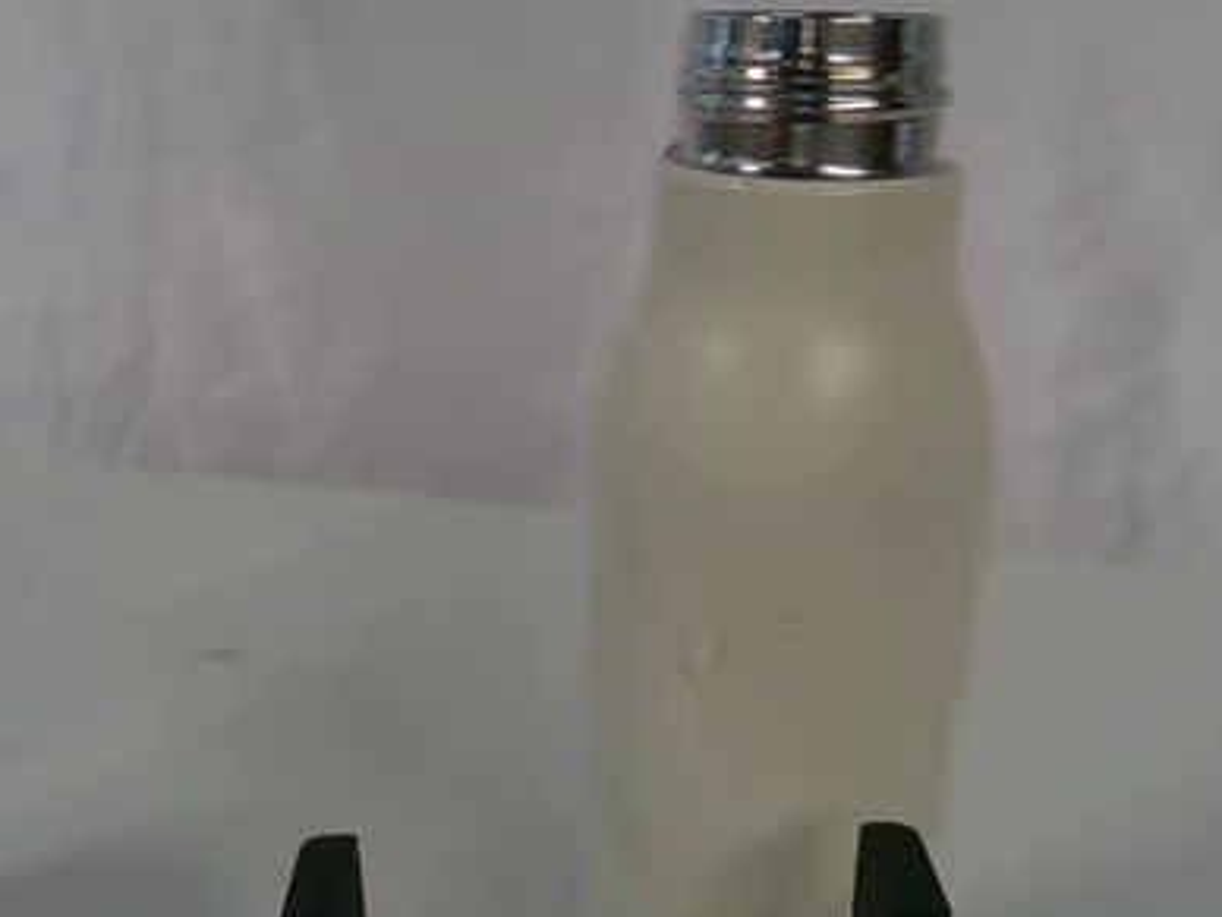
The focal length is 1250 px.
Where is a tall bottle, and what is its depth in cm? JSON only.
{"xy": [792, 439], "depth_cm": 18.4}
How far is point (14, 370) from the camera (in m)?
0.693
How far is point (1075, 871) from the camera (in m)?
0.339
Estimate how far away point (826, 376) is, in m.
0.183
